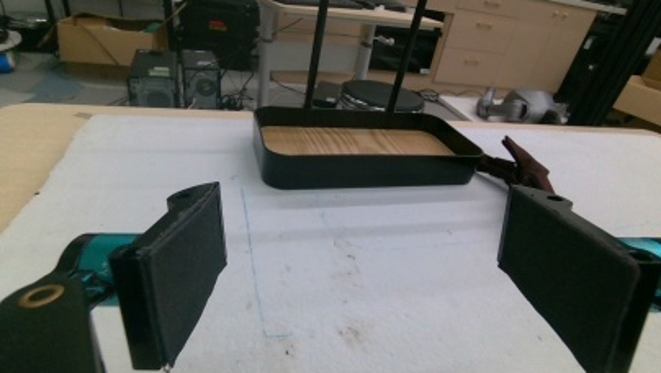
measured distance the spot at pixel (362,116) to the spot at pixel (370,185) (centimetres): 10.5
which farther the spot at pixel (265,308) vs the spot at pixel (344,206): spot at pixel (344,206)
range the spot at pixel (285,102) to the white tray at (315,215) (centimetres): No white tray in view
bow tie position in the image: Not in view
tray (x, y): (357,164)
